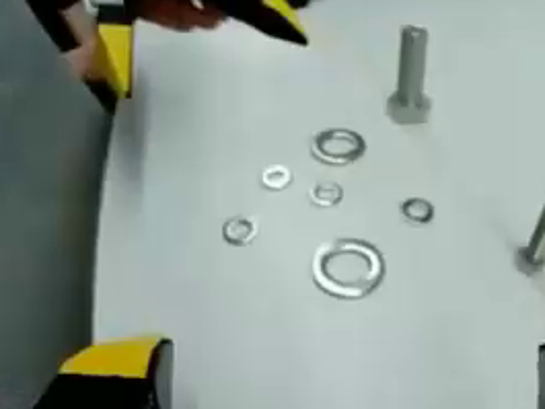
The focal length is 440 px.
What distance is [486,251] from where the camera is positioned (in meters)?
0.207

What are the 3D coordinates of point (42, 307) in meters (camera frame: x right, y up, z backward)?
(-0.124, -0.057, -0.207)

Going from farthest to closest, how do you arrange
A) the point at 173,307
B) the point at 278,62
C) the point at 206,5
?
the point at 278,62, the point at 206,5, the point at 173,307

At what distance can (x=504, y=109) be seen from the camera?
301 millimetres

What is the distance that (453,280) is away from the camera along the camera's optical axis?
0.651ft

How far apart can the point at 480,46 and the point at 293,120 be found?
23.3 cm

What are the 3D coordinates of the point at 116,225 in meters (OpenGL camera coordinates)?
(-0.096, -0.014, -0.256)

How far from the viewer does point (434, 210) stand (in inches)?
9.23

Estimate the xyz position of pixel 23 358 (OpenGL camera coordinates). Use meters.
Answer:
(-0.124, -0.078, -0.181)

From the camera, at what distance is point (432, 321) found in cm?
18.5

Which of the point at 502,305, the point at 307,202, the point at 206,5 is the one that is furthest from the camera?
the point at 206,5

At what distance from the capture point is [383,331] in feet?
0.606

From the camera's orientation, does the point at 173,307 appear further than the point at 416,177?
No

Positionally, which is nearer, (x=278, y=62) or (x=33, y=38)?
(x=33, y=38)

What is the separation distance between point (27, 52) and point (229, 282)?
222mm

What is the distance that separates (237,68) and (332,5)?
0.201 meters

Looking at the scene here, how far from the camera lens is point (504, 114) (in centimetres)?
29.7

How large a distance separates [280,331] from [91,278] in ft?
0.427

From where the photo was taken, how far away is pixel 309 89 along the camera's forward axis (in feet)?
1.145

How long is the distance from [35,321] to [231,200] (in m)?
0.134

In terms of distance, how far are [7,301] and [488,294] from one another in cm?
23.6

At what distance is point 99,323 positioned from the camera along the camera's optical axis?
204 millimetres

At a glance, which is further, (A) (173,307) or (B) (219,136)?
(B) (219,136)
